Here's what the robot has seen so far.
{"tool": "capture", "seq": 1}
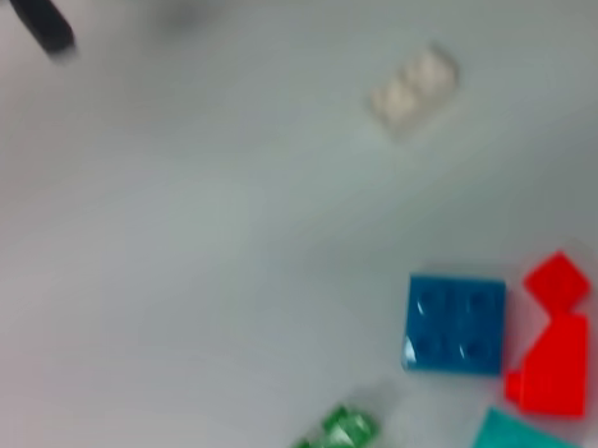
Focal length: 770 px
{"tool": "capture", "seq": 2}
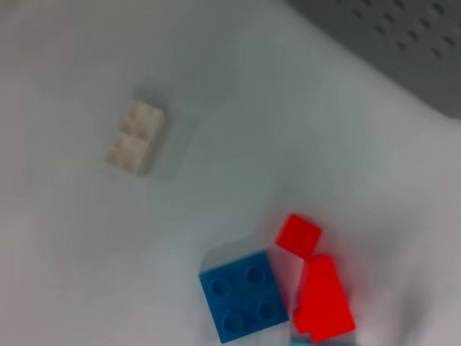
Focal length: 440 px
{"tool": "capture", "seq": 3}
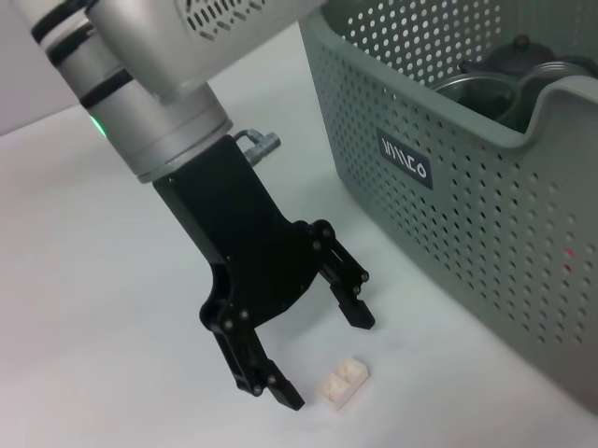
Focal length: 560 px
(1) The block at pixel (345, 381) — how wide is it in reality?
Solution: Approximately 1.8 centimetres.
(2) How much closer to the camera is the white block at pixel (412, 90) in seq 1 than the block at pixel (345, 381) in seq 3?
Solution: 6.6 centimetres.
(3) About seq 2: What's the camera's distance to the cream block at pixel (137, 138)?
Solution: Approximately 19.2 centimetres.
